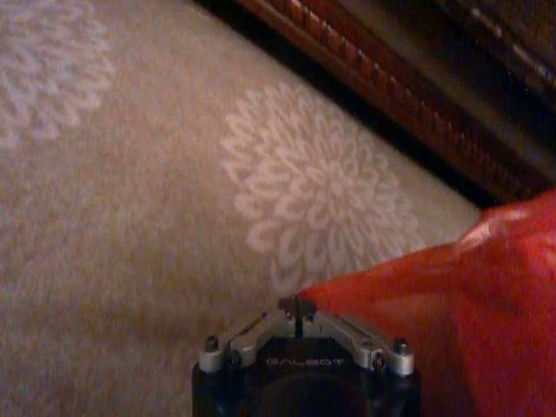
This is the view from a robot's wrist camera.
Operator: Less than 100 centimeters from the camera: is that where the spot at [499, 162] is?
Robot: Yes.
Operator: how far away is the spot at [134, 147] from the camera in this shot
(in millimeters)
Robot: 372 millimeters.
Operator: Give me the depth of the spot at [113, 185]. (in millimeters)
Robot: 335 millimeters.
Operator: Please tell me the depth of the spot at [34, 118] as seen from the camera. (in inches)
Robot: 12.9 inches.
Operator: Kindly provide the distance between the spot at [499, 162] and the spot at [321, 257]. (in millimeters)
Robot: 515 millimeters.
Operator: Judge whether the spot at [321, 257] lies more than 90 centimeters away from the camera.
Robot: No.
